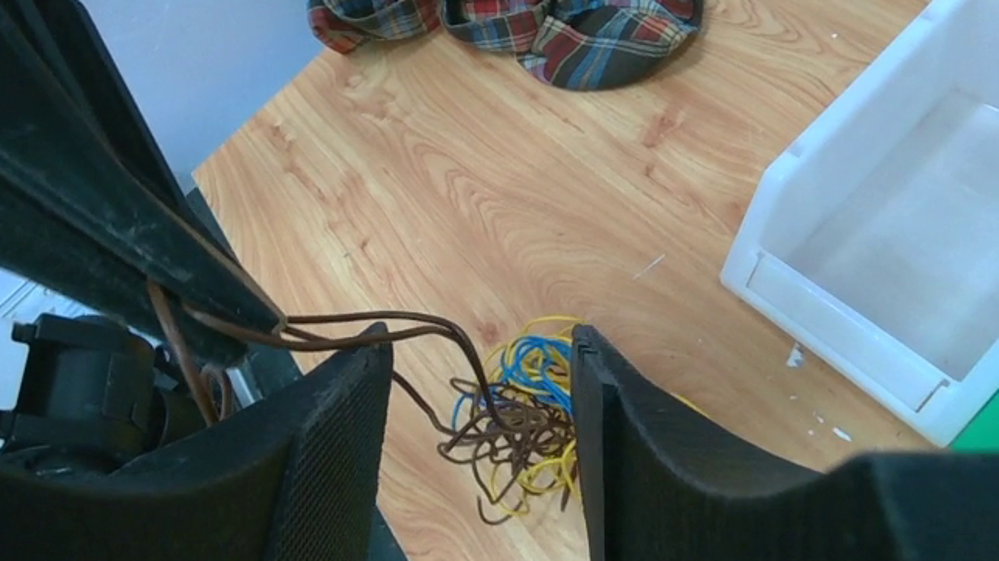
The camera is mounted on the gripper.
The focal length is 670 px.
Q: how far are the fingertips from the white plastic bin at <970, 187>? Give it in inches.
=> approx. 12.2 inches
